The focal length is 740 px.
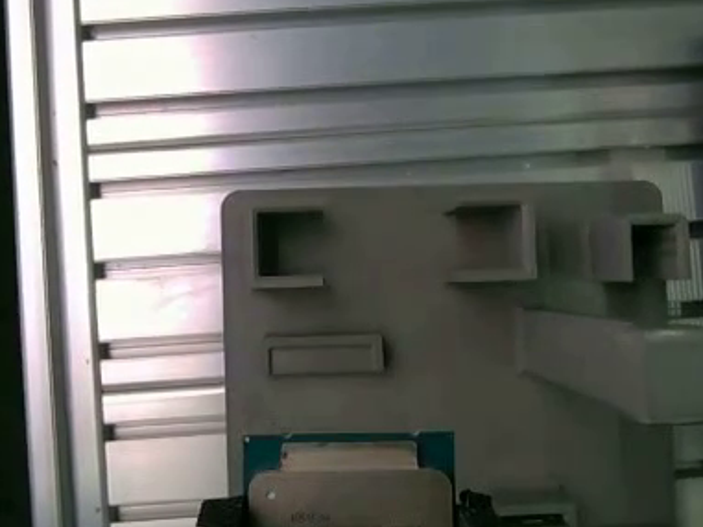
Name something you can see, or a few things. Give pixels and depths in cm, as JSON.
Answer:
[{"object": "grey fixture plate", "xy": [456, 347], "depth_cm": 36.2}]

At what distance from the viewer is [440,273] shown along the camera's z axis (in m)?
0.362

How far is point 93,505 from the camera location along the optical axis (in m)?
0.353

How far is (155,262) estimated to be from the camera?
358mm

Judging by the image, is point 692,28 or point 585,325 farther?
point 692,28

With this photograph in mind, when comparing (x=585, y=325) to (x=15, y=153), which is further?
(x=15, y=153)

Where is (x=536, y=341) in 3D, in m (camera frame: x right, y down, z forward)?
(0.084, 0.036, 0.341)

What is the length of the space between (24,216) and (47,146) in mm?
37

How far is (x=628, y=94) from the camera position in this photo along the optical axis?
37.7 cm

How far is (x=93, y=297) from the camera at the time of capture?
0.356m

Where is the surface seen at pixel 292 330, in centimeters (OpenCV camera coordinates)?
(-2.9, 3.2, 35.6)

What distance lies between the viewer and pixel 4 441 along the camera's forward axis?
114.8 centimetres

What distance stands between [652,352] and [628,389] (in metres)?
0.014

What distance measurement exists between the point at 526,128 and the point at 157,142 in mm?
185

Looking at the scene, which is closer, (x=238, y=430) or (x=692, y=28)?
(x=238, y=430)

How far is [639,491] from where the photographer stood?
36.9 centimetres

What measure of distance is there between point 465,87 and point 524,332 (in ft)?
0.411

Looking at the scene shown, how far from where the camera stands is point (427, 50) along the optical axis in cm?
36.9
